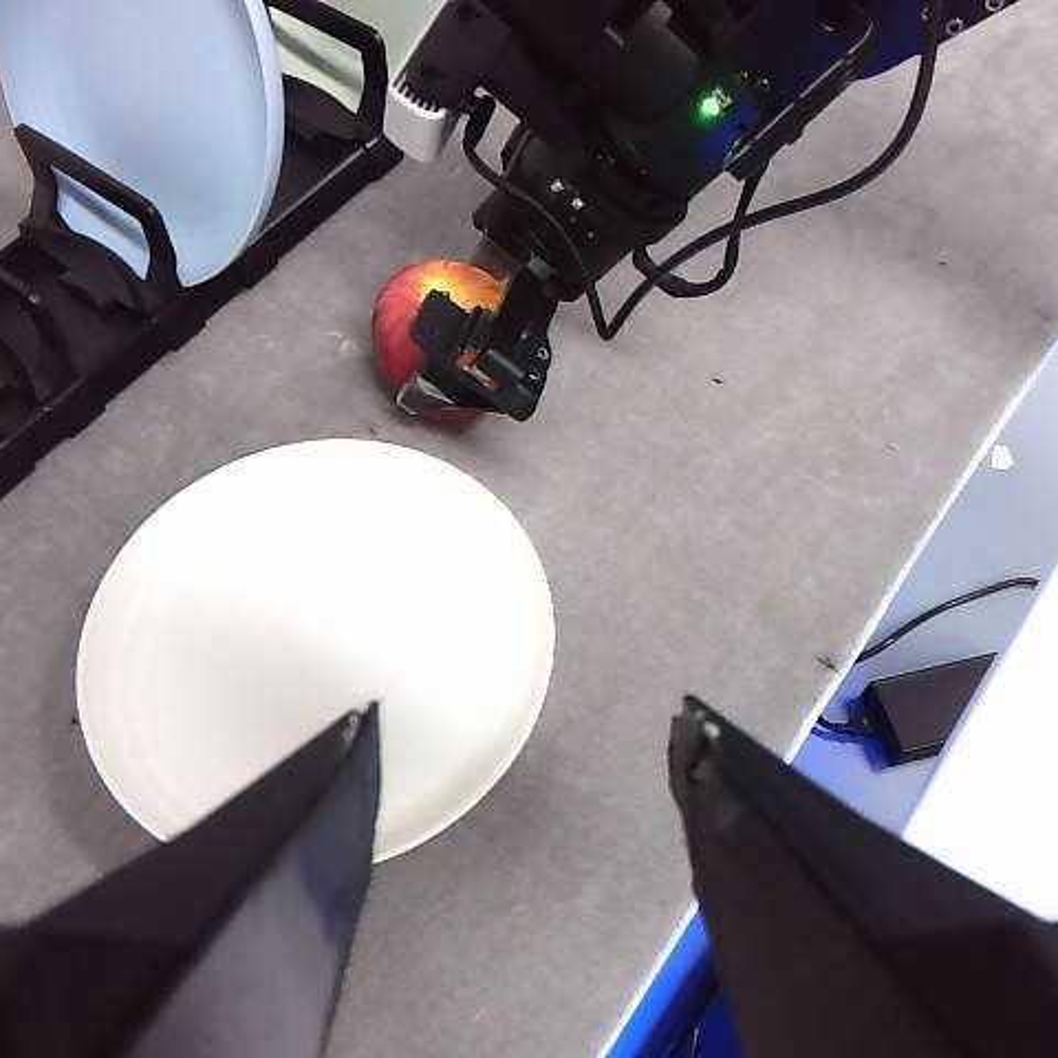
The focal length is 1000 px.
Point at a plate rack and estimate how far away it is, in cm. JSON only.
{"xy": [7, 375], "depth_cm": 49.5}
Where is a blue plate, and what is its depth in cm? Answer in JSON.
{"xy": [139, 113], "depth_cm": 51.1}
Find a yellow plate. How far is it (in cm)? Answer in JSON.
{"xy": [316, 640], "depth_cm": 44.8}
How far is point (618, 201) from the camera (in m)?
0.398
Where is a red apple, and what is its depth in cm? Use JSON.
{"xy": [397, 327], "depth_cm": 47.0}
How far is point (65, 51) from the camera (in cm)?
51.3
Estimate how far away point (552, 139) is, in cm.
38.7
